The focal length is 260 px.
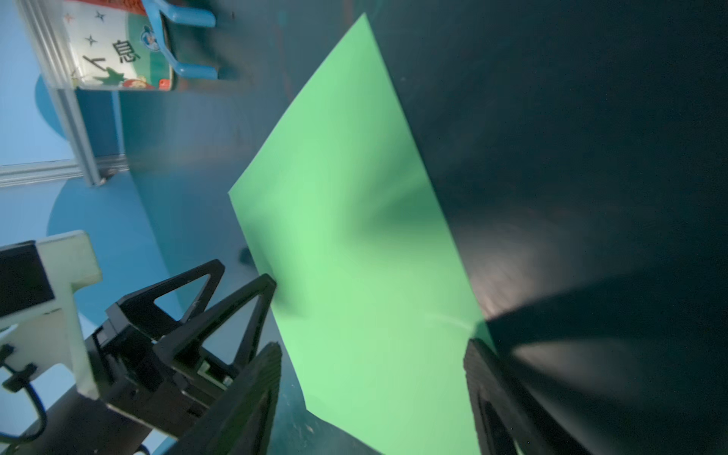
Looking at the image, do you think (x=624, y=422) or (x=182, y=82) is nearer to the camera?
(x=624, y=422)

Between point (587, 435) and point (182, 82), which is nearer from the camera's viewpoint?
point (587, 435)

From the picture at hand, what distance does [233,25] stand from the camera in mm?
153

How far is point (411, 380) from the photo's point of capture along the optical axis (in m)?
0.126

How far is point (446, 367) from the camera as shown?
0.356 ft

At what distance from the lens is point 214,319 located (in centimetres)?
16.7

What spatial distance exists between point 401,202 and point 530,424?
0.071 meters

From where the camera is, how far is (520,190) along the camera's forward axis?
74 millimetres

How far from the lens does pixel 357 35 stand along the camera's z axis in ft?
0.318

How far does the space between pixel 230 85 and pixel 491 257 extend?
18.7 cm

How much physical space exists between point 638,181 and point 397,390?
131mm

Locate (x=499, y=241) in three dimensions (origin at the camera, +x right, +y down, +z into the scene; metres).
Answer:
(0.043, 0.009, 0.082)

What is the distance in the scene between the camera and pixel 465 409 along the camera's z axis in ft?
0.353

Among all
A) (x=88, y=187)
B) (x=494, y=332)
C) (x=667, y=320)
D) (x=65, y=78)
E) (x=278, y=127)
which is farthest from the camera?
(x=88, y=187)

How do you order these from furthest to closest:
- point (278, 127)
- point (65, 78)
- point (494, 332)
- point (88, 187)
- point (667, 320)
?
point (88, 187) > point (65, 78) > point (278, 127) > point (494, 332) > point (667, 320)

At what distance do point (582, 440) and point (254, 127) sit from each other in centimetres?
20.3

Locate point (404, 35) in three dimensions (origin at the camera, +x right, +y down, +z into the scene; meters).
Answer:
(0.012, -0.055, 0.085)

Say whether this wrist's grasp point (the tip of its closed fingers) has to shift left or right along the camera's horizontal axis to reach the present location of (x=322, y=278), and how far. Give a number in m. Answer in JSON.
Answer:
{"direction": "left", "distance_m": 0.026}

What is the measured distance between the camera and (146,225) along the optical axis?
706 mm

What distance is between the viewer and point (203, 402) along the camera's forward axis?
16.0cm

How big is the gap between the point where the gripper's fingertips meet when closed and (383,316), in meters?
0.035

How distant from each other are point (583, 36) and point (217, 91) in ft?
0.699

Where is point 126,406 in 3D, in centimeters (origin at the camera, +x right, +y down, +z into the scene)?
(-13.7, 10.4, 14.5)

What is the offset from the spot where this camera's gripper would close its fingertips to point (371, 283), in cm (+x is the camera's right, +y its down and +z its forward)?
(0.3, -1.7, 3.4)

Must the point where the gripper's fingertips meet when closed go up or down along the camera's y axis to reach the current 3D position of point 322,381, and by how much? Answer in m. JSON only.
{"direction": "down", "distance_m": 0.070}
